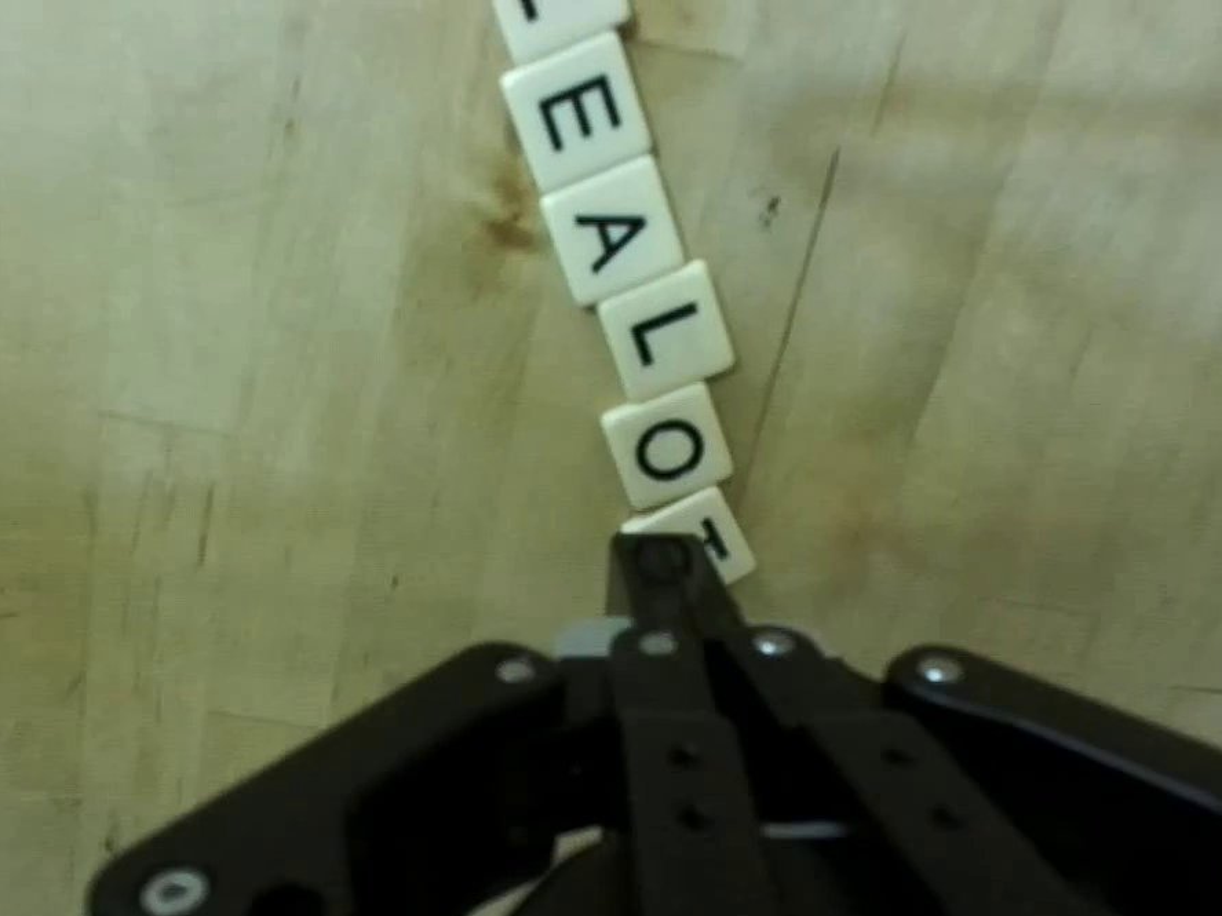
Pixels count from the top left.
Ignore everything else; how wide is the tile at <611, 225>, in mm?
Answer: A grasp on the tile at <611, 225> requires a jaw opening of about 19 millimeters.
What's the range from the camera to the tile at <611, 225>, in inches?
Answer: Looking through the camera, the tile at <611, 225> is about 6 inches away.
